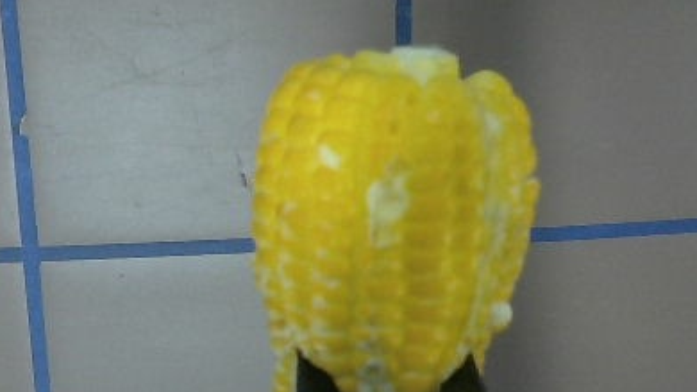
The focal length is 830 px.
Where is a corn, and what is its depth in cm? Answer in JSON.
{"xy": [397, 190], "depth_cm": 14.0}
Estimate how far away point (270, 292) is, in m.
0.153
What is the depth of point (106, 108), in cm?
51.6
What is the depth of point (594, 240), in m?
0.549
